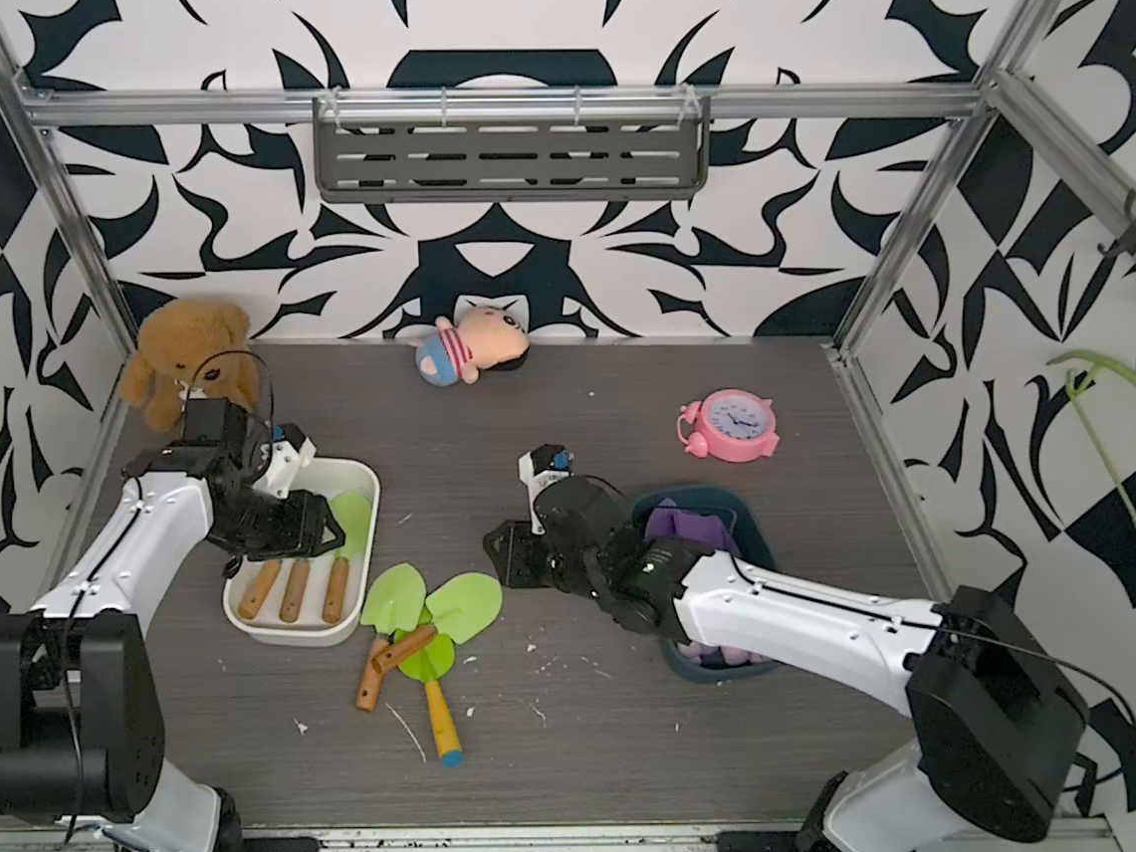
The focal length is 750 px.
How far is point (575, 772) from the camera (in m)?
0.822
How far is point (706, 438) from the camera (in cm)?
108.6
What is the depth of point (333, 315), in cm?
122.9
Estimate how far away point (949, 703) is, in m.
0.434
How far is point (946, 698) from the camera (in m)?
0.434
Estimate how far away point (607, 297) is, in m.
1.210
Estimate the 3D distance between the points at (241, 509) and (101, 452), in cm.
62.7
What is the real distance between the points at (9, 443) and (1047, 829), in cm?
106.9
